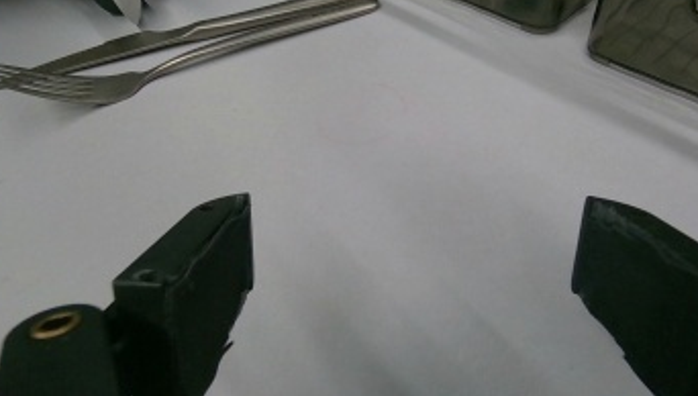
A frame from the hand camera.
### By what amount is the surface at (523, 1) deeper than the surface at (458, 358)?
7.8 centimeters

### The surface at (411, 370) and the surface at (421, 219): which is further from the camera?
the surface at (421, 219)

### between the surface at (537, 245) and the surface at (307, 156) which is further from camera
the surface at (307, 156)

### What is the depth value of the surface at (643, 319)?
7.4 centimeters

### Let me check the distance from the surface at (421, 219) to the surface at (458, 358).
4.8 centimeters

